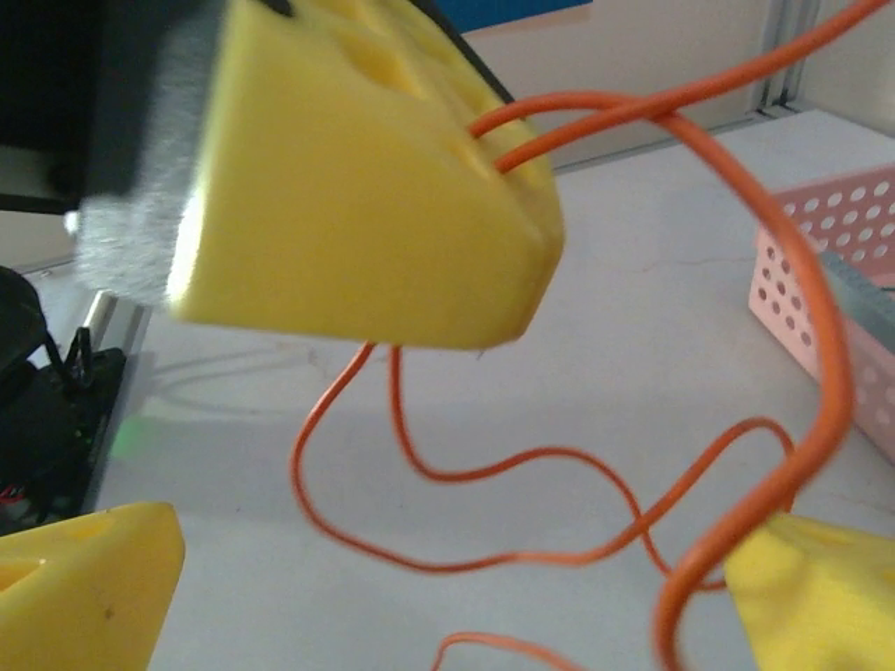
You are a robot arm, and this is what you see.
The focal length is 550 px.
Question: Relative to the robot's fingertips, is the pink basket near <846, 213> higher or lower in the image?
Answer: higher

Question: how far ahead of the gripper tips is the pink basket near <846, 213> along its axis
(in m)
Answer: 0.266 m

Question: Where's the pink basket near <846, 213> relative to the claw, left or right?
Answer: right

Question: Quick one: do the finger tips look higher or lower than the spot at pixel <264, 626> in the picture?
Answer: higher

